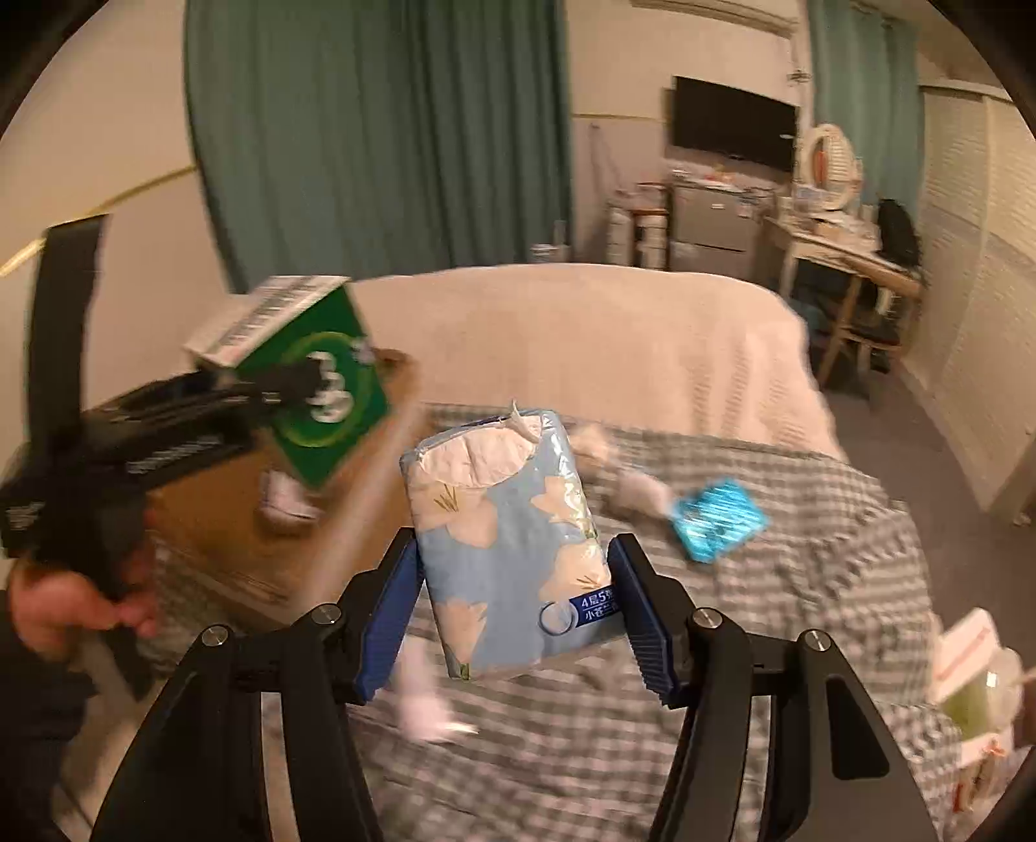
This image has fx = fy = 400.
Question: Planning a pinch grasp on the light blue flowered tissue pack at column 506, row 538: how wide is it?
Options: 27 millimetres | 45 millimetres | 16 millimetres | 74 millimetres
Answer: 45 millimetres

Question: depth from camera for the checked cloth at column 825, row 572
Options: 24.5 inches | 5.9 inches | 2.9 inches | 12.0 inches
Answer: 12.0 inches

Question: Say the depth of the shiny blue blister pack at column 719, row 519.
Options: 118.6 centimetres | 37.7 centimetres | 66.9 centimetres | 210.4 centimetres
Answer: 37.7 centimetres

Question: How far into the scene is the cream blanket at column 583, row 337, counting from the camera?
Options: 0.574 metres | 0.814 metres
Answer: 0.574 metres

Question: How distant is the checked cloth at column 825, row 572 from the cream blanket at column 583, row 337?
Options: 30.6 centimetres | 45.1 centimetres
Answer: 45.1 centimetres

